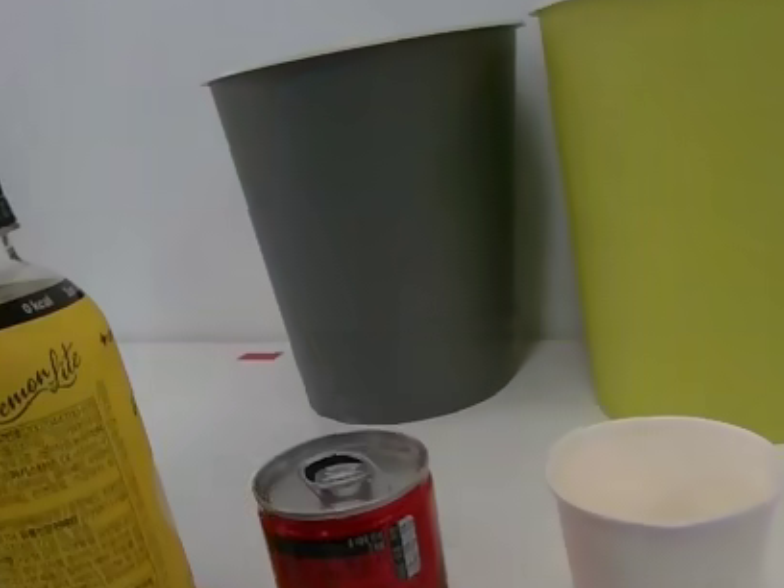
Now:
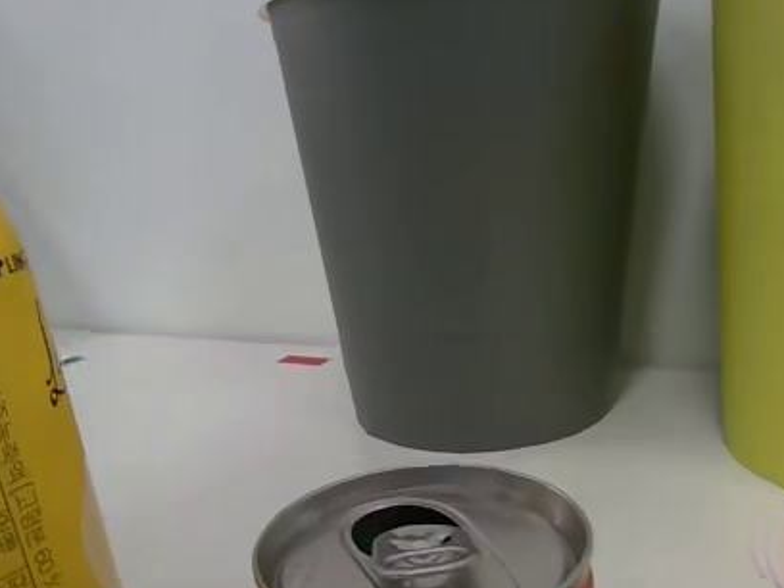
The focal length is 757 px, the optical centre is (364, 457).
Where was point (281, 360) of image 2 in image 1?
[240, 357]
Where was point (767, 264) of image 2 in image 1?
[601, 265]
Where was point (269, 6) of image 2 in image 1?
[211, 84]
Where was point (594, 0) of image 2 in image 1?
[459, 75]
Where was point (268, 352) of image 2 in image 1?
[229, 351]
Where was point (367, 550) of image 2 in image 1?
[313, 479]
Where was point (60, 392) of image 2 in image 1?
[136, 407]
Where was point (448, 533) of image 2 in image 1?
[357, 466]
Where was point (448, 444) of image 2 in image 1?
[384, 417]
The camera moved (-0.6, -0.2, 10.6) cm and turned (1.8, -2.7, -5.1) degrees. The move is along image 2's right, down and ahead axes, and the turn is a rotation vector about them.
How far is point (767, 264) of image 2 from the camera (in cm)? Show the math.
In image 1: (601, 265)
Lens distortion: small
Without the rotation = (601, 265) rotated by (-1.8, 2.7, 5.1) degrees = (654, 311)
Disparity in x = 654 - 767 = -113 px
Pixels from centre = 654 - 364 = 290 px
Depth = (focal length · move right - pixels from centre · move ahead) / disparity = (757 · (-0.6) - 290 · 10.6) / (-113) = (-454.2 - 3074) / (-113) = -3528.2 / (-113) = 31.2 cm
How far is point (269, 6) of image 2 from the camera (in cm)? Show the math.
In image 1: (211, 84)
Lens distortion: small
Without the rotation = (211, 84) rotated by (-1.8, 2.7, 5.1) degrees = (282, 105)
Disparity in y = 105 - 6 = 99 px
Pixels from centre = 105 - 457 = -352 px
Depth = (focal length · move down - pixels from centre · move ahead) / disparity = (757 · (-0.2) - (-352) · 10.6) / 99 = (-151.4 - (-3731.2)) / 99 = 3579.8 / 99 = 36.2 cm
